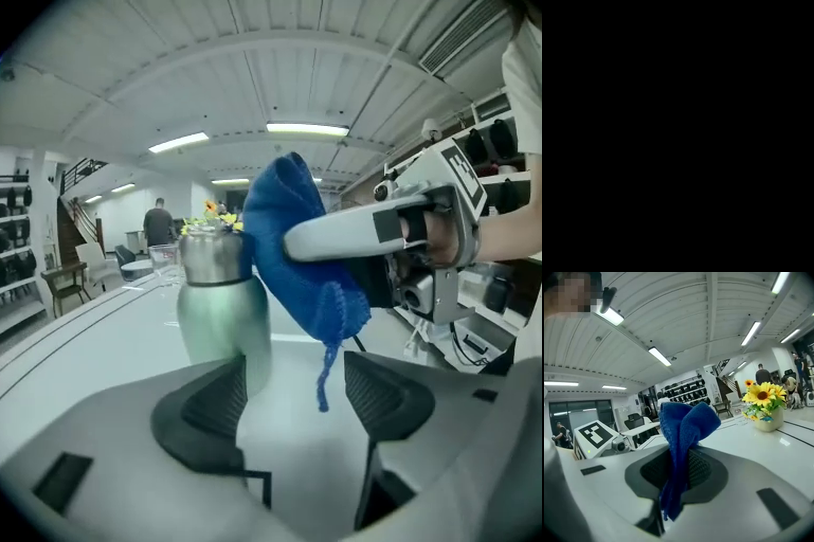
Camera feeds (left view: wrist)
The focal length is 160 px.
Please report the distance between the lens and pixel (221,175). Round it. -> 442 cm.
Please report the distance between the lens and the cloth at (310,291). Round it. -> 12 cm.
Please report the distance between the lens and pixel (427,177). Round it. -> 9 cm.
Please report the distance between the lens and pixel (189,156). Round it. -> 325 cm.
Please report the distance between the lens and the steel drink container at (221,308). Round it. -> 10 cm.
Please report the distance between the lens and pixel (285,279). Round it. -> 12 cm.
